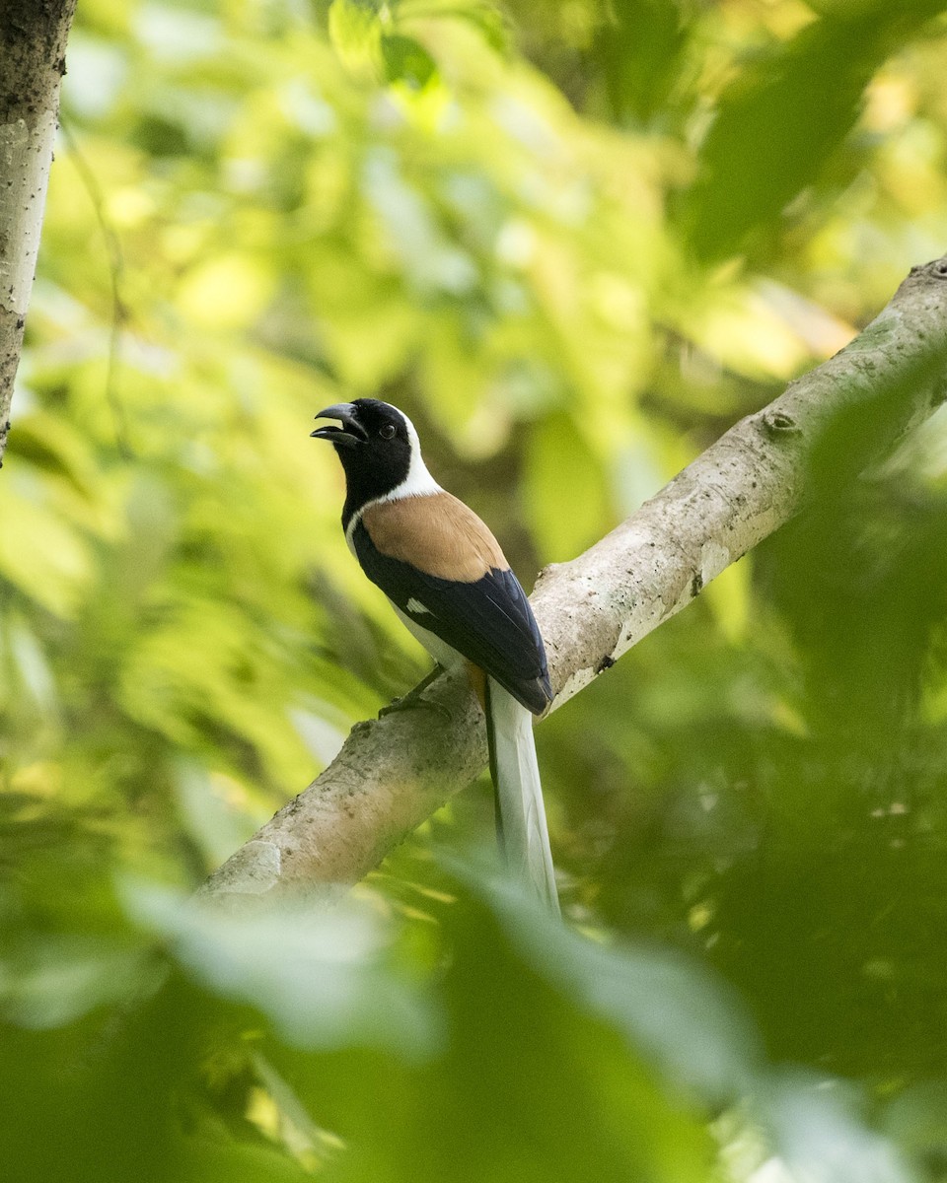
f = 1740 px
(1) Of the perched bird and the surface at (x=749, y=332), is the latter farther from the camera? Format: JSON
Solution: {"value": true}
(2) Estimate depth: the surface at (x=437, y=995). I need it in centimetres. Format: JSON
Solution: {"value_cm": 47.3}
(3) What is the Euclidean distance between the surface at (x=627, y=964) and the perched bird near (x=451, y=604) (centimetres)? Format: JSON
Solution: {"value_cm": 56.1}
